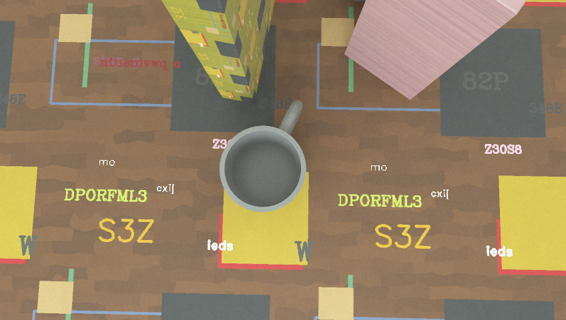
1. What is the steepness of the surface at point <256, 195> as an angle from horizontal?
0 deg
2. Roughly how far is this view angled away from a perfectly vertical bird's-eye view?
6 deg
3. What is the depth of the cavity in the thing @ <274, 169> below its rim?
5.7 cm
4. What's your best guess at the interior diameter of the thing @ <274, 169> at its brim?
6.6 cm
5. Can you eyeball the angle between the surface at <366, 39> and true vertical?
0 deg
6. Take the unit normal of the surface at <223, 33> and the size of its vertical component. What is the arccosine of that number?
90 deg
